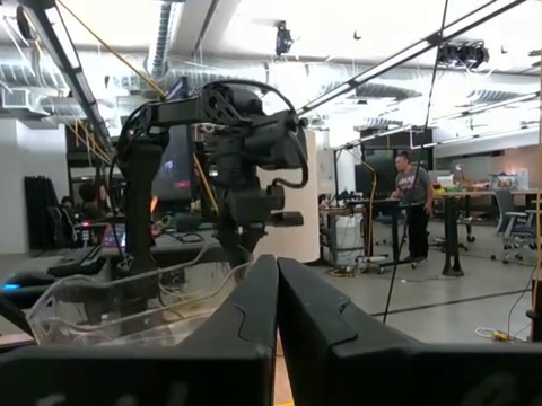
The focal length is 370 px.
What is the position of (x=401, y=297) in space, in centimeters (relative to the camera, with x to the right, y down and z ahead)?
(108.8, 79.3, 314.6)

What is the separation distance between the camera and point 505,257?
407.6 centimetres

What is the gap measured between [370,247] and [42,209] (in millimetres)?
4011

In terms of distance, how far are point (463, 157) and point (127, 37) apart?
14.337 feet

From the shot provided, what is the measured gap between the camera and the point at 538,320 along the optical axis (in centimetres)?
195.9

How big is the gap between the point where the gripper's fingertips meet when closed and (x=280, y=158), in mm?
371

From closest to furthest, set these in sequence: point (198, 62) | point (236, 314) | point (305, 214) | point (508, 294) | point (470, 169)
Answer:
point (236, 314) < point (305, 214) < point (508, 294) < point (198, 62) < point (470, 169)

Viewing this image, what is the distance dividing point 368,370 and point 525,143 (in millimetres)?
5422

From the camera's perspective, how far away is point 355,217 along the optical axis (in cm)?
406.3

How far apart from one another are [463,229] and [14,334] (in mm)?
4973

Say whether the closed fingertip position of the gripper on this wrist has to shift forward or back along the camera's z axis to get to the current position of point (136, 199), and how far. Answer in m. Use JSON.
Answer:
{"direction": "forward", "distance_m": 0.575}

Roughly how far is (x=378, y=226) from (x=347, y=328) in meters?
4.41

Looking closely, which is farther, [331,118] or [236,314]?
[331,118]

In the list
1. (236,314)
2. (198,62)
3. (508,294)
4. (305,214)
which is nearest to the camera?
(236,314)

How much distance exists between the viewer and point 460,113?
15.833 feet

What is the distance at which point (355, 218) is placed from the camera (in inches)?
160.20

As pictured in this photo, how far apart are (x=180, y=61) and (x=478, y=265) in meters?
3.97

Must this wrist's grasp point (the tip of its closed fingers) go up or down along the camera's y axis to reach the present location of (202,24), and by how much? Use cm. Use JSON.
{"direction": "up", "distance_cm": 172.7}

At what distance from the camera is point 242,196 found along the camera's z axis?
0.47 metres

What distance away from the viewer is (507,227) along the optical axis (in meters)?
3.87

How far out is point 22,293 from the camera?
889 millimetres

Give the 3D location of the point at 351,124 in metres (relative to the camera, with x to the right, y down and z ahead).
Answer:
(1.041, -1.022, 4.863)

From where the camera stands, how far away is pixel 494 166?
4.67 meters

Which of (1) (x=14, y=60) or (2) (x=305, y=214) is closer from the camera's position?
(2) (x=305, y=214)

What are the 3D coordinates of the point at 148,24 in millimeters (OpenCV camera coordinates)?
(-1192, -1738, 3473)

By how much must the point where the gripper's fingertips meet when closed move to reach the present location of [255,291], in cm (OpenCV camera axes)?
(-0.6, 0.0, -3.1)

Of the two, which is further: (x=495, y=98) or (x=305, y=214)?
(x=495, y=98)
